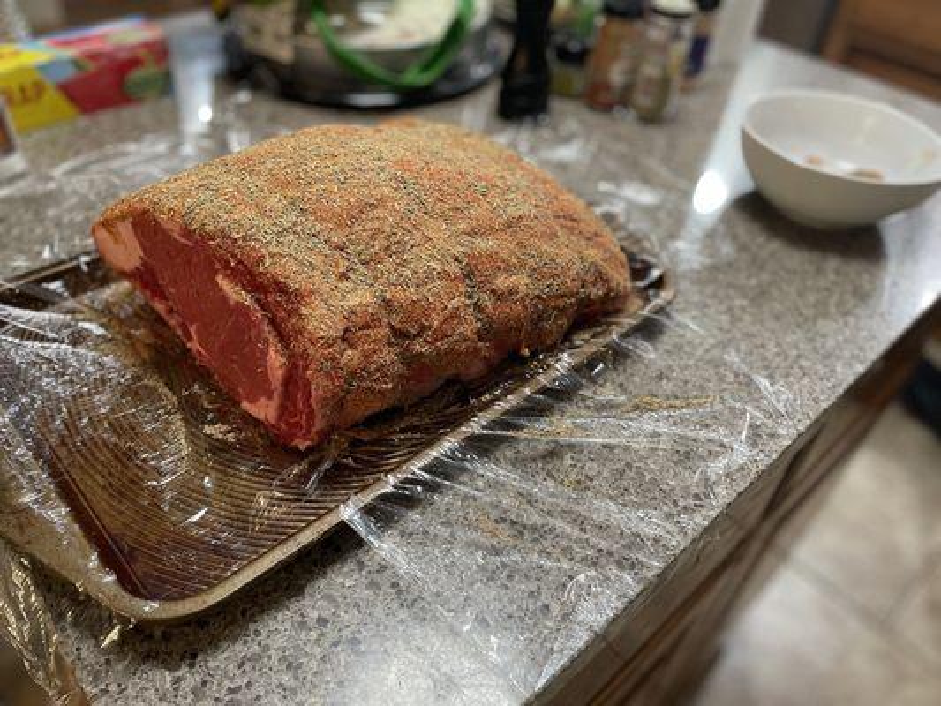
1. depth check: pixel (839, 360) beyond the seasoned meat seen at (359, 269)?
yes
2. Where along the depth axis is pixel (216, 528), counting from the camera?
The camera is separated from pixel (216, 528) by 56.9 cm.
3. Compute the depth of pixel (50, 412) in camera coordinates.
Seen from the camera, pixel (50, 412) lies at a depth of 61.7 cm.
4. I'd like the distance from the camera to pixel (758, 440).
The z-distance from the camera to pixel (758, 440) is 66.0 cm.
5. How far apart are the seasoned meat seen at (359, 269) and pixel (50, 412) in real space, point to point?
Measured in 3D, the distance from the seasoned meat seen at (359, 269) to pixel (50, 412) is 19.1 cm.
